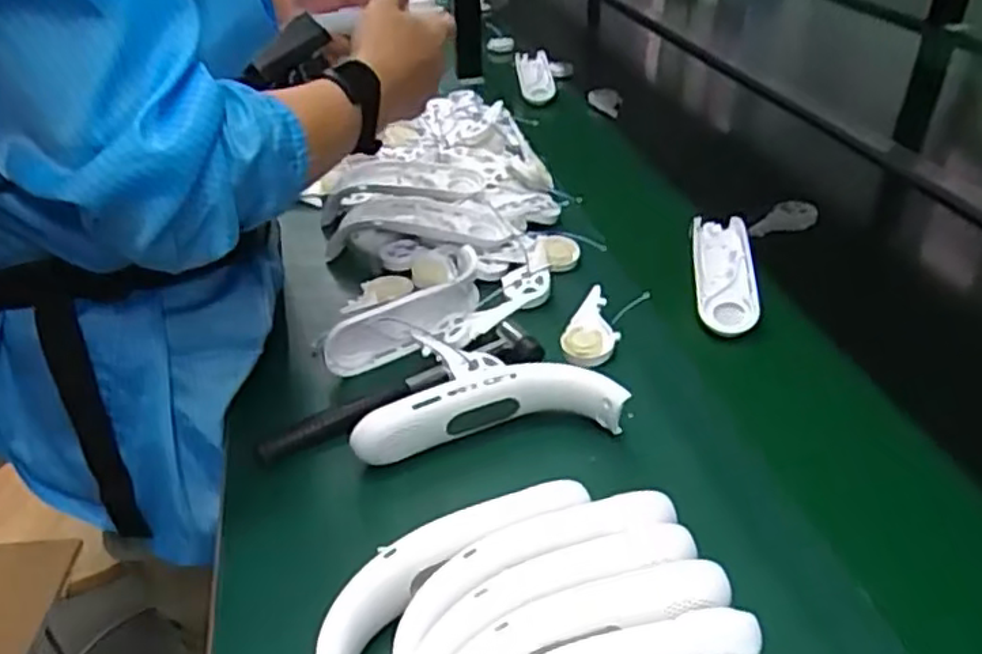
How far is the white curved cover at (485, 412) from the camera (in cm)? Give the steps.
Endpoints: (351, 433), (631, 396)
Physical size: about 21.1 cm
Size in pixels = sqrt((631 - 351)^2 + (433 - 396)^2) = 282 px
Focal length: about 780 px
Depth = focal length * physical size / size in pixels = 780 * 21.1 / 282 = 58.4 cm
